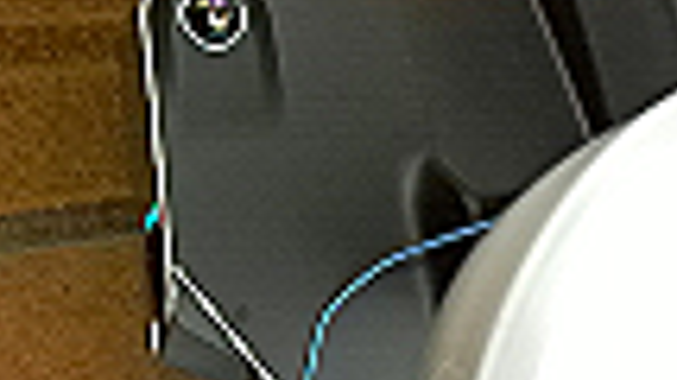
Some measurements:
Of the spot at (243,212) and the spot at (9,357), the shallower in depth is the spot at (243,212).
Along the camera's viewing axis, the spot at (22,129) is 65.9 cm out.
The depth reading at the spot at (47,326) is 65.0 cm.
